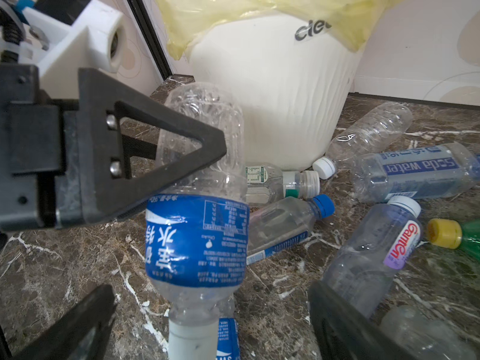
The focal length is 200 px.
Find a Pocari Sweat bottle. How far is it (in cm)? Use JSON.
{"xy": [196, 216], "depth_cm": 11.1}
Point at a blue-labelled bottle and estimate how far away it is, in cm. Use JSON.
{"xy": [440, 170], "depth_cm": 24.9}
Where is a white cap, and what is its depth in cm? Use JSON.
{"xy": [406, 203], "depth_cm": 25.1}
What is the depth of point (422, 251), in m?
0.255
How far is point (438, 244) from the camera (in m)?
0.231
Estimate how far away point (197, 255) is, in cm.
10.7
